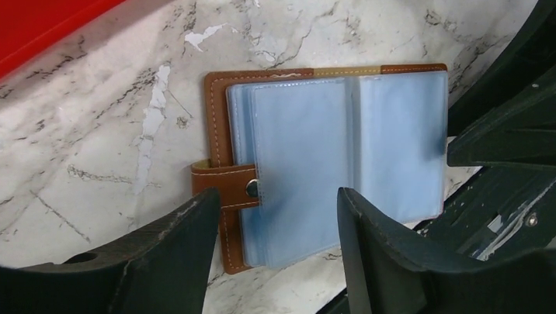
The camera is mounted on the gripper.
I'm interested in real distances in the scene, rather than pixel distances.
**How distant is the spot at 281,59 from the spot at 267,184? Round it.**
approx. 6 centimeters

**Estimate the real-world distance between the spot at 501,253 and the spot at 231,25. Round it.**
approx. 29 centimeters

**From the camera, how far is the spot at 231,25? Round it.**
approx. 16 centimeters

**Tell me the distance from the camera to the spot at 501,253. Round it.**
approx. 28 centimeters

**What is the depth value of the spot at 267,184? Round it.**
approx. 16 centimeters

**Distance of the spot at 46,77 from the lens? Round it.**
approx. 14 centimeters

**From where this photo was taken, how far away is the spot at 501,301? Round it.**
approx. 4 centimeters

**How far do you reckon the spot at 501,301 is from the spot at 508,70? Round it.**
approx. 19 centimeters

